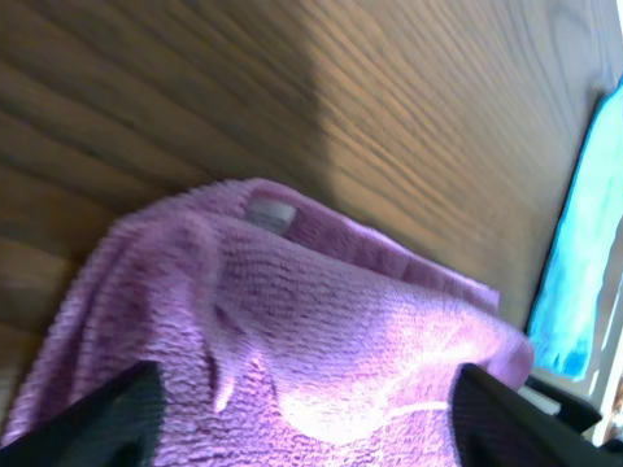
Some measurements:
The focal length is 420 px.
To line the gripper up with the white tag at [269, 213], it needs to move 1.0 cm left.
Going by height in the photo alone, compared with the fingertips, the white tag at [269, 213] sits higher.
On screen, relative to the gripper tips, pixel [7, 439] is lower.
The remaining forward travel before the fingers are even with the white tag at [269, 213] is 5.5 cm.
